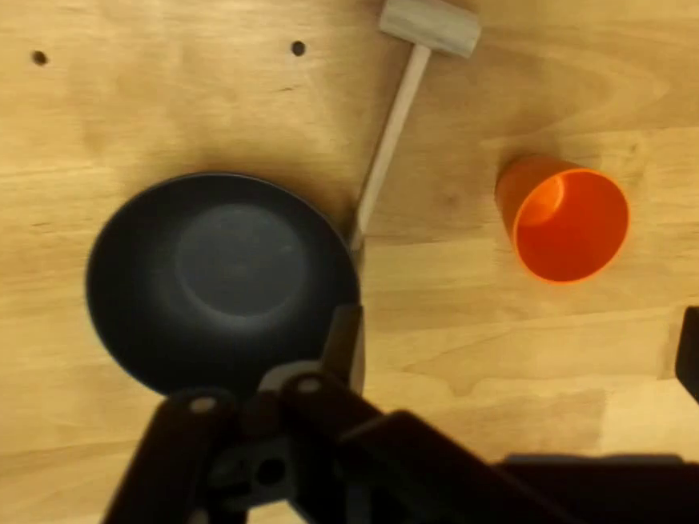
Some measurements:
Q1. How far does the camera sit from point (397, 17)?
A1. 14.0 inches

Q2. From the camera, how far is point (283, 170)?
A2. 16.7 inches

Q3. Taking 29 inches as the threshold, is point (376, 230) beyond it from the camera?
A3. Nope

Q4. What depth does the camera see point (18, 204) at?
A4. 17.0 inches

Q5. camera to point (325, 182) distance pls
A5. 16.9 inches

